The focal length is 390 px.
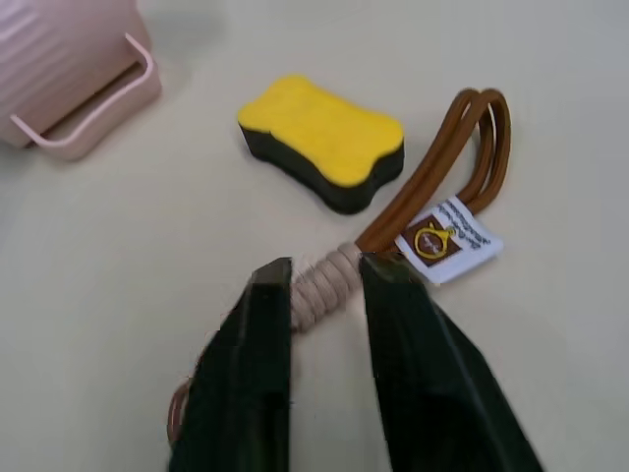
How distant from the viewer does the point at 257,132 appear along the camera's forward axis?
15.0 centimetres

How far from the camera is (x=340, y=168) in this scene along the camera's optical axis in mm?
131

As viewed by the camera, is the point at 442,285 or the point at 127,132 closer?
the point at 442,285

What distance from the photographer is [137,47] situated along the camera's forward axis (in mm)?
182

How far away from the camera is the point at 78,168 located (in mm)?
185

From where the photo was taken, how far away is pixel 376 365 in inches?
3.26

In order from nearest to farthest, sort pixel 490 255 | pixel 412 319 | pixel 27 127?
pixel 412 319, pixel 490 255, pixel 27 127

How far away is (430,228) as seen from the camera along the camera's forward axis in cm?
12.5

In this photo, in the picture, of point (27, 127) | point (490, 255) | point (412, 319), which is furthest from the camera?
point (27, 127)

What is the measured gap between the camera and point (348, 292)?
0.383 feet

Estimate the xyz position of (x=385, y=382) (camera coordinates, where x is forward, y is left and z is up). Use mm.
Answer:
(76, -15, -29)

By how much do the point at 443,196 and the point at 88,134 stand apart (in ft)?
0.529

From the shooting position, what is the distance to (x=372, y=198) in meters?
0.144

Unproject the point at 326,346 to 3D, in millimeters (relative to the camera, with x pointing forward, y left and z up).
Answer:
(118, -5, -34)

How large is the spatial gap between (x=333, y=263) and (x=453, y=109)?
68 mm

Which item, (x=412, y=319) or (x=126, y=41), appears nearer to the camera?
(x=412, y=319)

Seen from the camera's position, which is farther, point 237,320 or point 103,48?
point 103,48

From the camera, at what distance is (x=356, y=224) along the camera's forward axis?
0.466ft

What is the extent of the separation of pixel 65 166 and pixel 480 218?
0.187m

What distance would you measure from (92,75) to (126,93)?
0.056 ft

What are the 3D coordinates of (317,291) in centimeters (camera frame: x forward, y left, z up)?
(11.1, -0.2, -1.6)

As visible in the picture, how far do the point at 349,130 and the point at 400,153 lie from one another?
0.066 ft

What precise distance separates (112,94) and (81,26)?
0.126 ft
